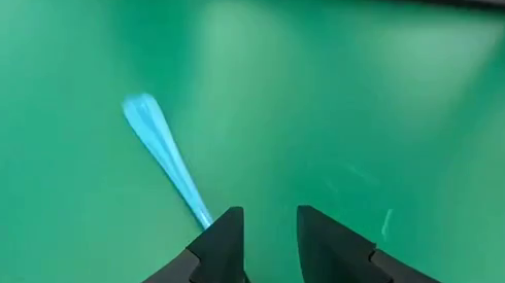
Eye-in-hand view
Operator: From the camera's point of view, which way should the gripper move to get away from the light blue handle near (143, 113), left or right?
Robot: right
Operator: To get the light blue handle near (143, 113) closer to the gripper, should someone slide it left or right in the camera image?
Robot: right
